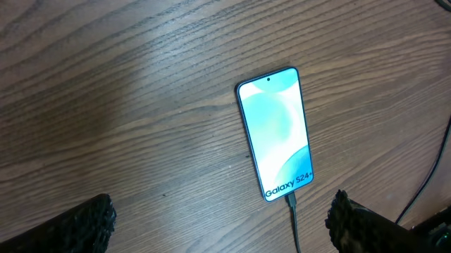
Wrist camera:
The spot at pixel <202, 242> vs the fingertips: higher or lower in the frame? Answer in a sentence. The spot at pixel <202, 242> is lower in the frame.
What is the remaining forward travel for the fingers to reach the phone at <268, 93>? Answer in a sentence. In the pointing direction, the distance still to close between the jaws and the phone at <268, 93> is 169 millimeters.
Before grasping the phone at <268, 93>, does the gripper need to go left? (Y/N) N.
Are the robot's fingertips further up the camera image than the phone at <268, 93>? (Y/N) N.
